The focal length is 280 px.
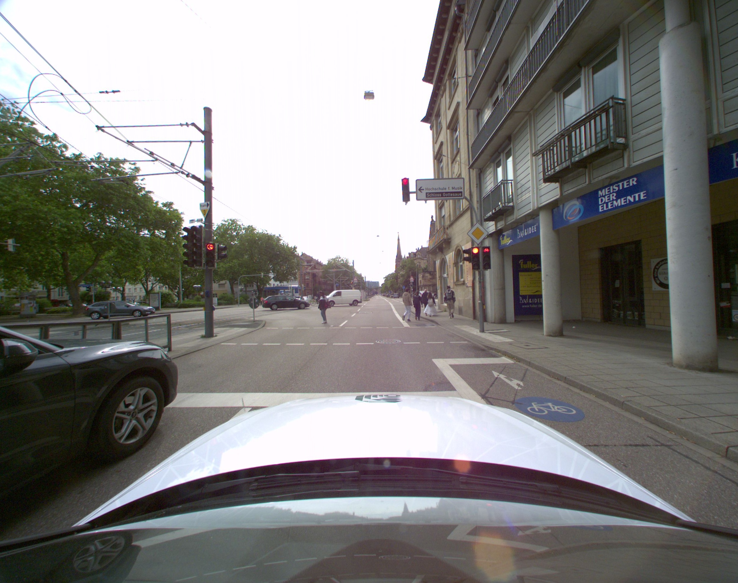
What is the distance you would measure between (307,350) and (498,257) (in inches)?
362

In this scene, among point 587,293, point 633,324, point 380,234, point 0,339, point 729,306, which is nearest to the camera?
point 0,339

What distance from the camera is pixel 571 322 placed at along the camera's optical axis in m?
11.1

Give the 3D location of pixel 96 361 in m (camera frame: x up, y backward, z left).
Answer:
(-0.58, -2.30, 2.31)

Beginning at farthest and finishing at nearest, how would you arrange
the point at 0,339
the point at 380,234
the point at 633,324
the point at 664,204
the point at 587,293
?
1. the point at 380,234
2. the point at 587,293
3. the point at 633,324
4. the point at 664,204
5. the point at 0,339

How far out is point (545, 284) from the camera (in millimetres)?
8484

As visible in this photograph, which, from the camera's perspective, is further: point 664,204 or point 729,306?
point 729,306

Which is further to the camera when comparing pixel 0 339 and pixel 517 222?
pixel 517 222

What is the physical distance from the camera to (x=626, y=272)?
39.3 feet

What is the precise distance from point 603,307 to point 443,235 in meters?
9.07

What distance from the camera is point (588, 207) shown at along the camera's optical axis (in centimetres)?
697

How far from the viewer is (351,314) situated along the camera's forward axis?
2045cm

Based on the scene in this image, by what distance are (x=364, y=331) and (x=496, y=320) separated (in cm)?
588

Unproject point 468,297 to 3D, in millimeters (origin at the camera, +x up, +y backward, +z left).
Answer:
(-412, -14478, -4956)

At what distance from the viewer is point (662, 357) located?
17.5 feet

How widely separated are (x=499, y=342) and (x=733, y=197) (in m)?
6.60

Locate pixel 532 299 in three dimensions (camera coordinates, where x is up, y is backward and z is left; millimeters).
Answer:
(-401, -12215, -7010)

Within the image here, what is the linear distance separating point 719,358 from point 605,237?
6956mm

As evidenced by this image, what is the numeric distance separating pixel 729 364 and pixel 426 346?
17.9ft

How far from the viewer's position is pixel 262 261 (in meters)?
67.3

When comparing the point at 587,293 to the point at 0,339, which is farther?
the point at 587,293

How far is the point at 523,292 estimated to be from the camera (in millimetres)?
12256

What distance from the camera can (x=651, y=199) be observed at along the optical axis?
569 cm
